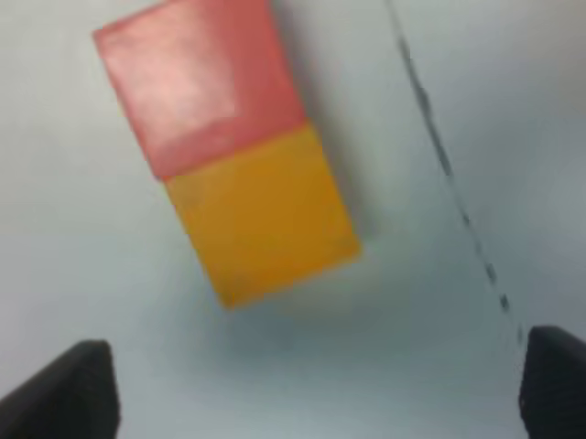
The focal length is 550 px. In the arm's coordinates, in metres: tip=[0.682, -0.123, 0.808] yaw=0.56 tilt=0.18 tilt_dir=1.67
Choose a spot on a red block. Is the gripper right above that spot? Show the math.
Red block: at (188, 102)
Spot straight below the gripper: (289, 277)
Offset right in the image ≈ -0.027 m
Offset up in the image ≈ 0.056 m
Image right, in the arm's axes = (cos(yaw), sin(yaw)) = (cos(0.56), sin(0.56)) = (0.847, 0.531)
Image up, in the arm's axes = (-sin(yaw), cos(yaw)) = (-0.531, 0.847)
Move = offset right × image right + offset up × image up = -0.027 × (0.847, 0.531) + 0.056 × (-0.531, 0.847) = (-0.053, 0.033) m
New position = tip + move = (0.682, -0.123) + (-0.053, 0.033) = (0.629, -0.090) m
Distance to move = √((-0.053)² + 0.033²) = 0.062 m
Lined up (within 0.02 m)? 0.062 ≥ 0.02, so no
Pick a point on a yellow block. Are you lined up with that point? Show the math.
Yellow block: at (263, 214)
Spot straight below the gripper: (289, 277)
Offset right in the image ≈ -0.010 m
Offset up in the image ≈ 0.030 m
Image right, in the arm's axes = (cos(yaw), sin(yaw)) = (cos(0.56), sin(0.56)) = (0.847, 0.531)
Image up, in the arm's axes = (-sin(yaw), cos(yaw)) = (-0.531, 0.847)
Move = offset right × image right + offset up × image up = -0.010 × (0.847, 0.531) + 0.030 × (-0.531, 0.847) = (-0.024, 0.020) m
New position = tip + move = (0.682, -0.123) + (-0.024, 0.020) = (0.658, -0.103) m
Distance to move = √((-0.024)² + 0.020²) = 0.031 m
Lined up (within 0.02 m)? 0.031 ≥ 0.02, so no
